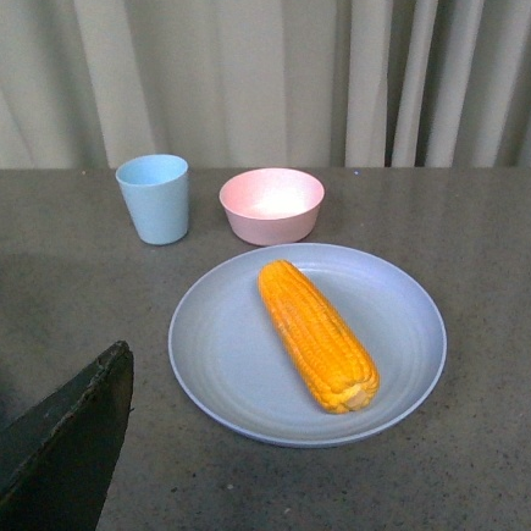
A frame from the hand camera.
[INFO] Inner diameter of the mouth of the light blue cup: 2.8 inches
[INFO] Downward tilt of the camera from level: 36°
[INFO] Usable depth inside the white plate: 0.9 inches
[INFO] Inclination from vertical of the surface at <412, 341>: 63°
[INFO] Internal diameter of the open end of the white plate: 8.4 inches
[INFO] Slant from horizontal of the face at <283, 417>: 2°
